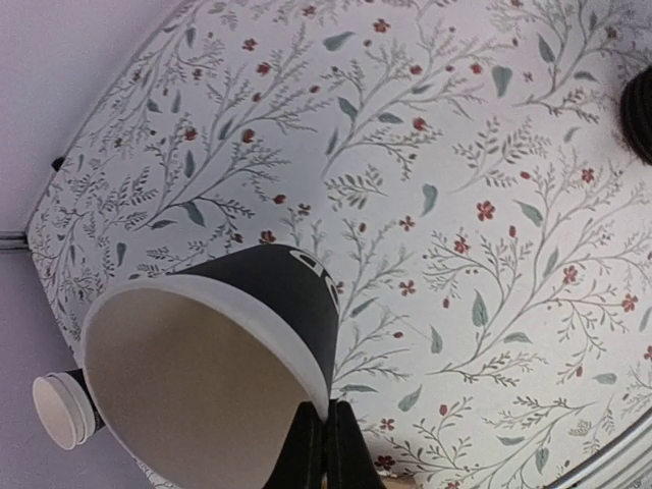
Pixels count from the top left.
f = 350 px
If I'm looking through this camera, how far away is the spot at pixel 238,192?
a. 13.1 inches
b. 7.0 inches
a. 13.1 inches
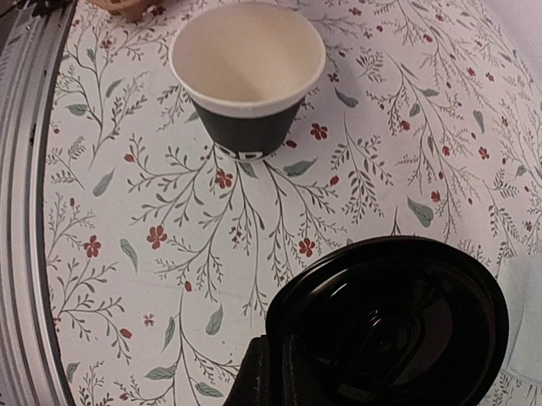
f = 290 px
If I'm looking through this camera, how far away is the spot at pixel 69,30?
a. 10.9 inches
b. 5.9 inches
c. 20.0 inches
a. 10.9 inches
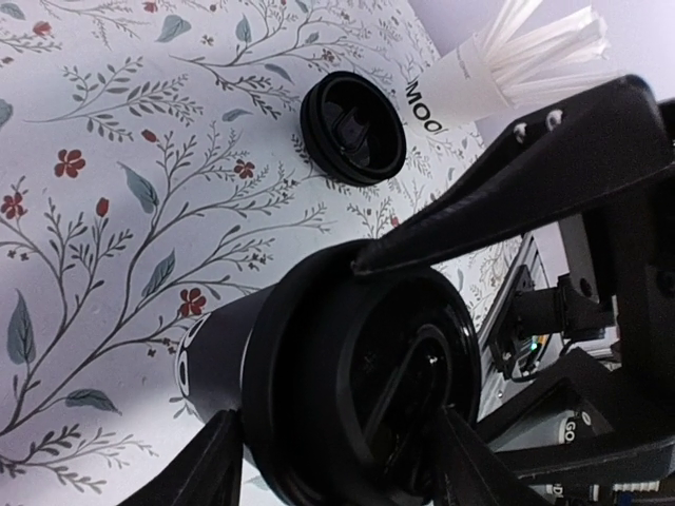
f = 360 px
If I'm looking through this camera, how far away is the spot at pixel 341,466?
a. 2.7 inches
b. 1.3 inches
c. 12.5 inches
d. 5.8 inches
a. 2.7 inches
